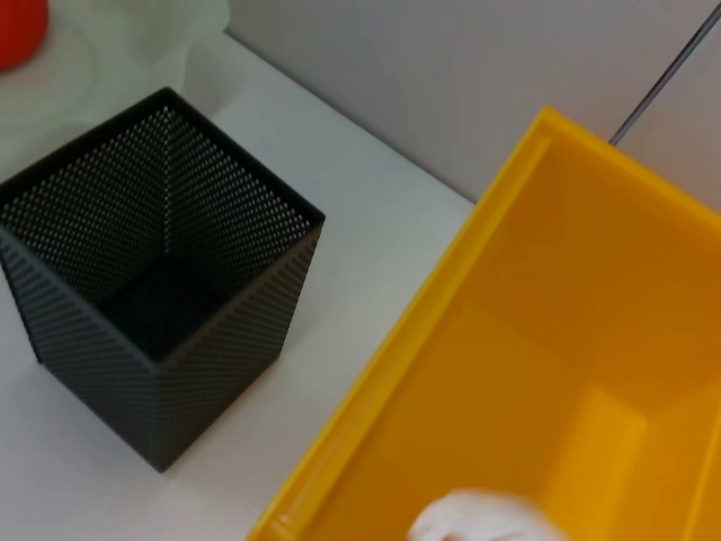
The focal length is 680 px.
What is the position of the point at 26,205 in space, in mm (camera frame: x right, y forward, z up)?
(-106, 214, 21)

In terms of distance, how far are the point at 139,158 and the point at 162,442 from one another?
102mm

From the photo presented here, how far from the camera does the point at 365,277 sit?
1.137ft

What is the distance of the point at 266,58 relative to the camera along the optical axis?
40.8cm

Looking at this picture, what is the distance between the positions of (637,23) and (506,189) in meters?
0.10

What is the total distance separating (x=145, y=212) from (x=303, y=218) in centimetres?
7.3

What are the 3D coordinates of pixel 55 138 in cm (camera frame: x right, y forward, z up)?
(-15.3, 33.7, 6.6)

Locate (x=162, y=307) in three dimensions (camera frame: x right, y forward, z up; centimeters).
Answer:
(-9.2, 30.6, -1.6)

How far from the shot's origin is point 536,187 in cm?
27.8

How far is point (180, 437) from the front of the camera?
260 mm

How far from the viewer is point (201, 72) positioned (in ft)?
1.28

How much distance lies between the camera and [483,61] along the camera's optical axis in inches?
13.05

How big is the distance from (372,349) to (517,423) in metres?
0.08

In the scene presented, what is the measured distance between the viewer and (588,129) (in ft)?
1.08

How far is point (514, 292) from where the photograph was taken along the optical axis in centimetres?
32.9

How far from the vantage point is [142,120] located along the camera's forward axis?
23.0 centimetres

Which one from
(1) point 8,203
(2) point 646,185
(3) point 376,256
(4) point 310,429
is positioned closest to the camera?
(1) point 8,203

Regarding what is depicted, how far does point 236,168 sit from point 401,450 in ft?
0.46

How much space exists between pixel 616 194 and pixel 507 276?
0.231ft

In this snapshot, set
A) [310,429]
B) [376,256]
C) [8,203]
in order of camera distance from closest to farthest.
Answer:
1. [8,203]
2. [310,429]
3. [376,256]

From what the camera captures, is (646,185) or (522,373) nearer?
(646,185)

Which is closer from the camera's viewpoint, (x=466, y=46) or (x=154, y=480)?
(x=154, y=480)

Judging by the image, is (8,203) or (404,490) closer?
(8,203)
